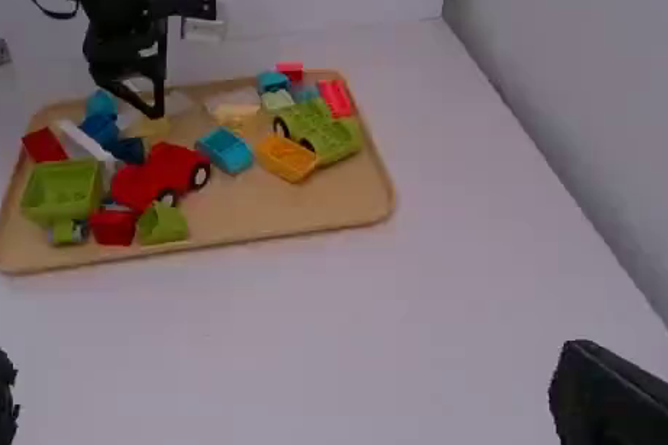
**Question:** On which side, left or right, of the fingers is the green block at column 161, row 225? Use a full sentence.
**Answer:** To grasp the green block at column 161, row 225, the jaws have to slide left.

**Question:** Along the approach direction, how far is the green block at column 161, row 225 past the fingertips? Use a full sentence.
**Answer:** The forward distance from the fingertips along the gripper's pointing direction to the green block at column 161, row 225 is 36 cm.

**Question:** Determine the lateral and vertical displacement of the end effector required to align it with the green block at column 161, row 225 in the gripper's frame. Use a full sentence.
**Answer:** It's 11 cm left and 19 cm down in the gripper's frame.

